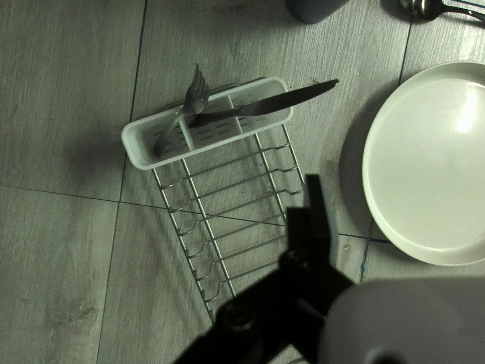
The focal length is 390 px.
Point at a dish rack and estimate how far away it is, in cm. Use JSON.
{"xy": [217, 192], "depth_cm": 46.2}
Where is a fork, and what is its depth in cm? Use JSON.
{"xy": [196, 102], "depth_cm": 32.2}
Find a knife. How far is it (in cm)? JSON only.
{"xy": [291, 98], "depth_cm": 26.6}
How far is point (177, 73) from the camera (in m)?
0.441
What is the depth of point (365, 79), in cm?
47.1
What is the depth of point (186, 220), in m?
0.462
